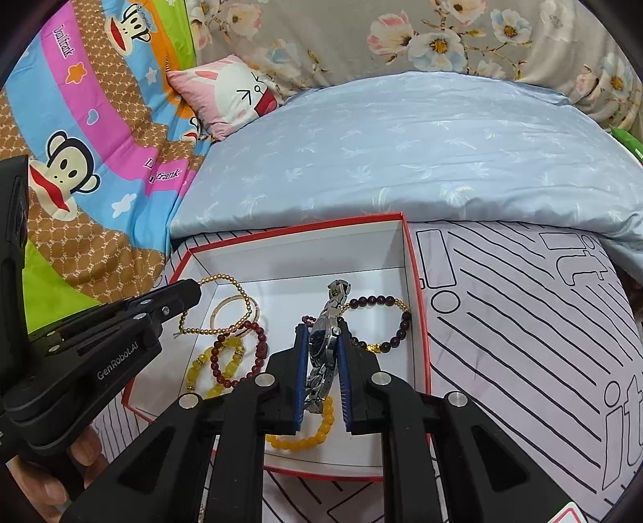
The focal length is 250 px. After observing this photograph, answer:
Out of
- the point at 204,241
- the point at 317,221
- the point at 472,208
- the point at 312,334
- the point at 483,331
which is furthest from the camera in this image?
the point at 204,241

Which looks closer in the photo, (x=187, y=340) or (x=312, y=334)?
(x=312, y=334)

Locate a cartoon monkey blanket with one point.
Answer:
(72, 161)

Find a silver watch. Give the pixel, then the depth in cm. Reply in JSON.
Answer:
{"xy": [330, 318], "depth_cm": 12.8}

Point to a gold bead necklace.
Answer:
[219, 276]

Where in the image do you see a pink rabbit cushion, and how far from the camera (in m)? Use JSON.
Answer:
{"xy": [229, 91], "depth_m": 0.640}

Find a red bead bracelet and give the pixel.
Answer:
[261, 344]

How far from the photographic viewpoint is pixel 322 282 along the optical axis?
25.0 cm

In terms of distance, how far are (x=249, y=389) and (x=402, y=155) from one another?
0.345 meters

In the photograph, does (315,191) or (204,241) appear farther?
(204,241)

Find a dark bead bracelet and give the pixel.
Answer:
(396, 318)

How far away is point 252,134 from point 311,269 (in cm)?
55.7

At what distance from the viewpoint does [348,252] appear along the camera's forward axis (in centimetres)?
22.7

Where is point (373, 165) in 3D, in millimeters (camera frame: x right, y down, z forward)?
(69, -141, 311)

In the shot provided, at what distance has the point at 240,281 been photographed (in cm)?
27.9

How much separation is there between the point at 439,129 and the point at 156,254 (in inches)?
21.38

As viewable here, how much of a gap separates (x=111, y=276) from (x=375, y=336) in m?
0.451

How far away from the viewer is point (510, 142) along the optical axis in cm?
28.9

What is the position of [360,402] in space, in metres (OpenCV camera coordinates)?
(0.011, 0.040, 0.069)

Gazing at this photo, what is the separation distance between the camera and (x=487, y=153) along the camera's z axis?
0.903 ft

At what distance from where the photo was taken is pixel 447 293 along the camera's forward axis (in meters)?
0.200

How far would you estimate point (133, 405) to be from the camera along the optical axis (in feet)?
0.467

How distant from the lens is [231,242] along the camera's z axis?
9.29 inches
